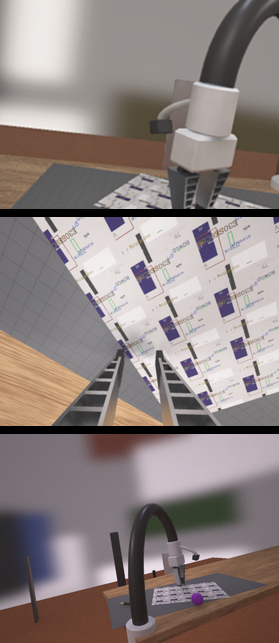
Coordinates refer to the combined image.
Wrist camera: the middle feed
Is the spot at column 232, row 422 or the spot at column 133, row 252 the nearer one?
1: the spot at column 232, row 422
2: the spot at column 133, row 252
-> 2
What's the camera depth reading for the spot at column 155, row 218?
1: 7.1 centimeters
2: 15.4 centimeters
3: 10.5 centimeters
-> 3
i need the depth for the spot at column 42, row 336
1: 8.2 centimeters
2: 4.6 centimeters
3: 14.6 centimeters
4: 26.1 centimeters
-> 3
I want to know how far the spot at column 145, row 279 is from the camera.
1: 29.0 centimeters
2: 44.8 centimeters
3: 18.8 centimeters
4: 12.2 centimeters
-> 4
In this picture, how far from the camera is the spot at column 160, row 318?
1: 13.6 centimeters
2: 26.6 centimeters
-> 1
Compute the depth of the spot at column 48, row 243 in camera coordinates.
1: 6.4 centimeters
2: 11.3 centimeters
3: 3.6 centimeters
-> 2
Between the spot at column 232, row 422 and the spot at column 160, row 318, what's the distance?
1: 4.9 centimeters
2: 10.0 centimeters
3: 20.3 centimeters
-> 3
